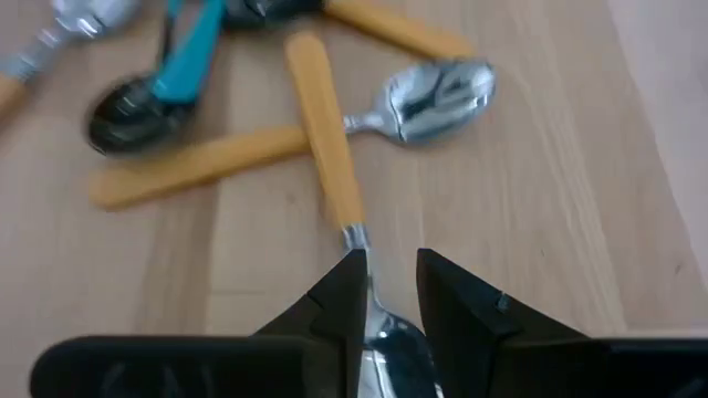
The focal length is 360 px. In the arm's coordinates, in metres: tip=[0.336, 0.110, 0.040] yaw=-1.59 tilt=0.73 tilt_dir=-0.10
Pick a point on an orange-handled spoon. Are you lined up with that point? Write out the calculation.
Orange-handled spoon: pixel (326, 144)
Going straight down, the gripper lands at: (371, 284)
Offset right in the image ≈ -0.021 m
Offset up in the image ≈ 0.057 m
Image right, in the arm's axes = (cos(yaw), sin(yaw)) = (cos(-1.59), sin(-1.59)) = (-0.019, -1.000)
Image up, in the arm's axes = (-sin(yaw), cos(yaw)) = (1.000, -0.019)
Move = offset right × image right + offset up × image up = -0.021 × (-0.019, -1.000) + 0.057 × (1.000, -0.019) = (0.057, 0.020) m
Target = tip + move = (0.336, 0.110) + (0.057, 0.020) = (0.393, 0.130) m
Length of the move = √(0.057² + 0.020²) = 0.060 m
Lined up (within 0.02 m)? 0.060 ≥ 0.02, so no
